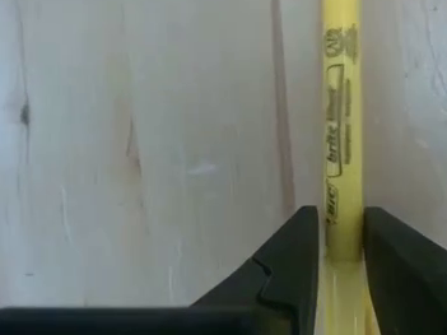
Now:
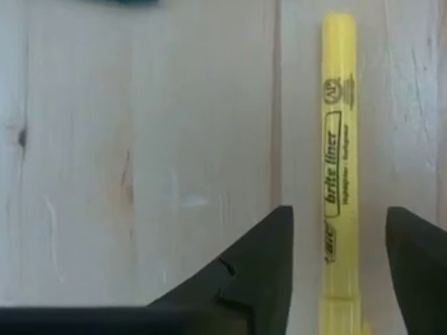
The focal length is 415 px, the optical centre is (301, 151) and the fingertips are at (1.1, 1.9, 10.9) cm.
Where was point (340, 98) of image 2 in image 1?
[342, 50]
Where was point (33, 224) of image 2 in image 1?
[45, 203]
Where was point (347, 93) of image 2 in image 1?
[349, 44]
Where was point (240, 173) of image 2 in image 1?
[244, 135]
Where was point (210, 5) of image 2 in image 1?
out of view
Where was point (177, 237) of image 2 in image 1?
[187, 206]
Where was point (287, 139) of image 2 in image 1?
[291, 93]
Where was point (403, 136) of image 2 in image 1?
[414, 83]
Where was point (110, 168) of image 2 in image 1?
[114, 141]
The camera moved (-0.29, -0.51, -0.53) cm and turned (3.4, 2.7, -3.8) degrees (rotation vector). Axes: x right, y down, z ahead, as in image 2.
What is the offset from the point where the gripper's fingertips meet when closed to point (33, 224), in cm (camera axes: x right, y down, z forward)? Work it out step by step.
Match in image 1: (45, 203)
Lens distortion: small
Without the rotation = (45, 203) rotated by (-3.4, -2.7, 3.8) degrees = (11, 212)
Disparity in x = 11 - 33 = -22 px
Pixels from centre = 11 - 301 = -290 px
Depth = (focal length * move right - pixels from centre * move ahead) / disparity = (415 * (-0.29) - (-290) * (-0.53)) / (-22) = (-120.35 - 153.7) / (-22) = -274.05 / (-22) = 12.5 cm
Right of the camera = (x - centre x) * depth / focal length = (33 - 301) * 12.5 / 415 = -8.1 cm
Down from the camera = (y - centre y) * depth / focal length = (224 - 151) * 12.5 / 415 = 2.2 cm
Offset = (right, down, depth) - fingertips = (-8.1, 2.2, 12.5) - (1.1, 1.9, 10.9) = (-9.2, 0.3, 1.6) cm
Between the fingers? no
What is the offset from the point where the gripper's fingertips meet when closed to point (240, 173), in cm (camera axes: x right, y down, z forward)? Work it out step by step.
Match in image 1: (244, 135)
Lens distortion: small
Without the rotation = (244, 135) rotated by (-3.4, -2.7, 3.8) degrees = (224, 155)
Disparity in y = 155 - 173 = -18 px
Pixels from centre = 155 - 151 = 4 px
Depth = (focal length * move down - pixels from centre * move ahead) / disparity = (415 * (-0.51) - 4 * (-0.53)) / (-18) = (-211.65 - (-2.12)) / (-18) = -209.53 / (-18) = 11.6 cm
Right of the camera = (x - centre x) * depth / focal length = (240 - 301) * 11.6 / 415 = -1.7 cm
Down from the camera = (y - centre y) * depth / focal length = (173 - 151) * 11.6 / 415 = 0.6 cm
Offset = (right, down, depth) - fingertips = (-1.7, 0.6, 11.6) - (1.1, 1.9, 10.9) = (-2.8, -1.3, 0.7) cm
Between the fingers? maybe
